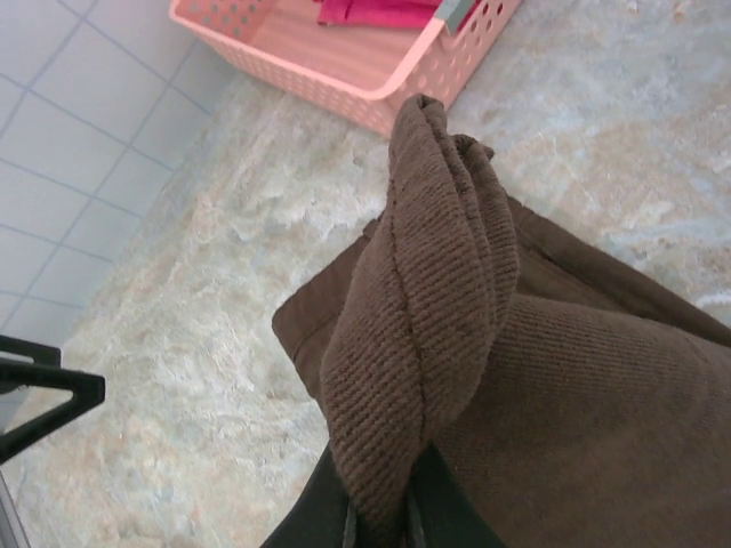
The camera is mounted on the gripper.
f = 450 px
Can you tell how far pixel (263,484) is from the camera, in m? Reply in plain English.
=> The distance from the camera to pixel (263,484) is 0.335 metres.
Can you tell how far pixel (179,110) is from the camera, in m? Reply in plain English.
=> The distance from the camera to pixel (179,110) is 0.526 metres.
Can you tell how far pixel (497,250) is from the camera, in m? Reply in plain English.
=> The distance from the camera to pixel (497,250) is 0.086 metres.
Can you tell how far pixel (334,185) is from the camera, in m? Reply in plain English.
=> The distance from the camera to pixel (334,185) is 0.385 metres.
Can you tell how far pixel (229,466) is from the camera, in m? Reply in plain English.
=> The distance from the camera to pixel (229,466) is 0.353 metres.
